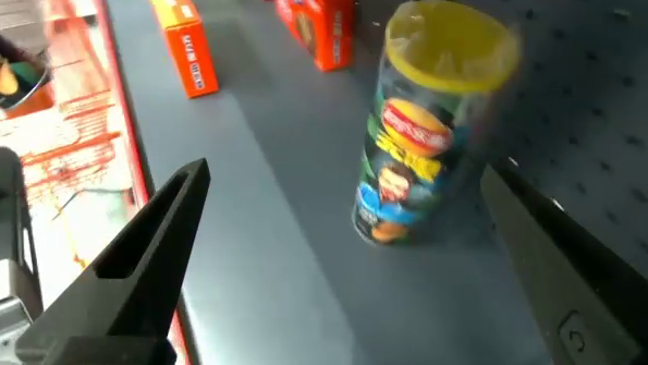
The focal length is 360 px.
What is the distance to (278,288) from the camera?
322 mm

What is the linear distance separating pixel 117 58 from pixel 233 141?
24.1 cm

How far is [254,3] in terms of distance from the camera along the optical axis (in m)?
0.591

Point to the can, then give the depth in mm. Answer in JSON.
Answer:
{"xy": [428, 129], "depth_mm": 205}

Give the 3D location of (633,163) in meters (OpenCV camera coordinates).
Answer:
(0.167, -0.010, 0.194)

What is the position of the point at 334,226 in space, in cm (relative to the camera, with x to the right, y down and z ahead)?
(1.1, 4.3, 36.2)

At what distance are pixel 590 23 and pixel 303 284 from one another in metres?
0.275

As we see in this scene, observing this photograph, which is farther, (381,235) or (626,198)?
(381,235)

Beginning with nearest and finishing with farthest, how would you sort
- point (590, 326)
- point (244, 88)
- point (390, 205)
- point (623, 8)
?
point (590, 326), point (623, 8), point (390, 205), point (244, 88)

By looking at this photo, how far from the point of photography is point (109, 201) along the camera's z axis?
1.392 meters

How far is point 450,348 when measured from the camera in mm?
301

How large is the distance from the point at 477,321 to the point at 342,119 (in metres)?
0.266

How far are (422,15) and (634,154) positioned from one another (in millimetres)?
136

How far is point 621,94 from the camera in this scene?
0.190 m

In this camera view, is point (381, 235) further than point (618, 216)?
Yes

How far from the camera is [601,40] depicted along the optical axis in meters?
0.190

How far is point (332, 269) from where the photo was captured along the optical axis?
1.102 feet

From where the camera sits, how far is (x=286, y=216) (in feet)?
1.195
